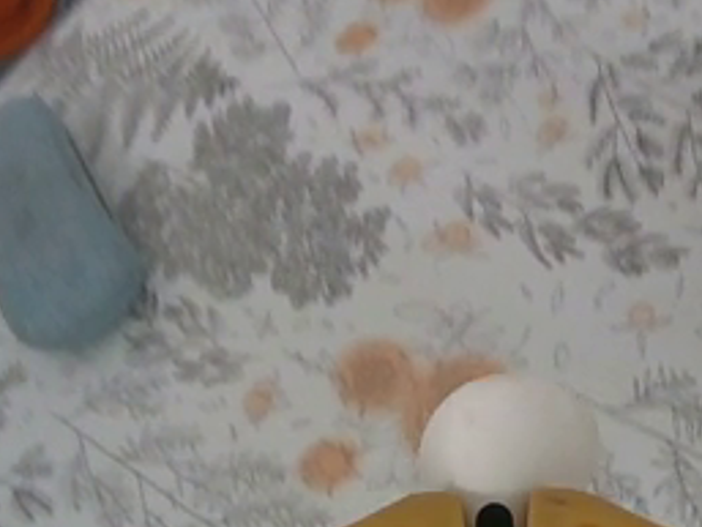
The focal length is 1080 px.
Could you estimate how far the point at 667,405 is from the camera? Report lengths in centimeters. Approx. 38.1cm.
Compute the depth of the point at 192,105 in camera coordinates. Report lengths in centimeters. Approx. 56.8cm.
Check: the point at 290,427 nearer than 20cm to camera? No.
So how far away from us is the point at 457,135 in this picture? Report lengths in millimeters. Approx. 483mm.
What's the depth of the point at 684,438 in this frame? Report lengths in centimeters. Approx. 37.3cm.
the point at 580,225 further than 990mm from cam No.
